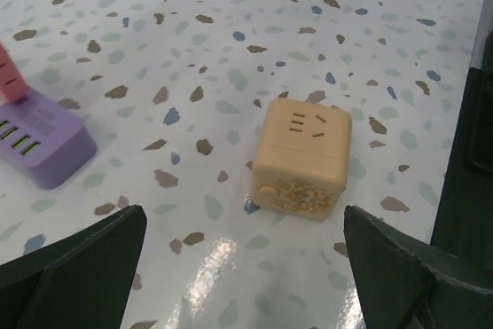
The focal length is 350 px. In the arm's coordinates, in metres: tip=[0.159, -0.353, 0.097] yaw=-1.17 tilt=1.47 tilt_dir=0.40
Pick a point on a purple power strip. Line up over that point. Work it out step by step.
Purple power strip: pixel (41, 138)
Where the gripper would land: (245, 276)
Error right in the picture ≈ -0.140 m
Error up in the picture ≈ 0.079 m
Picture right, in the arm's axes = (cos(yaw), sin(yaw)) = (cos(-1.17), sin(-1.17)) = (0.390, -0.921)
Picture up, in the arm's axes = (-sin(yaw), cos(yaw)) = (0.921, 0.390)
Move = error right * picture right + error up * picture up = -0.140 * (0.390, -0.921) + 0.079 * (0.921, 0.390) = (0.018, 0.160) m
New position = tip + move = (0.159, -0.353) + (0.018, 0.160) = (0.177, -0.193) m
Distance to move = sqrt(0.018^2 + 0.160^2) = 0.161 m
Already lined up (within 0.02 m)? 0.161 >= 0.02, so no
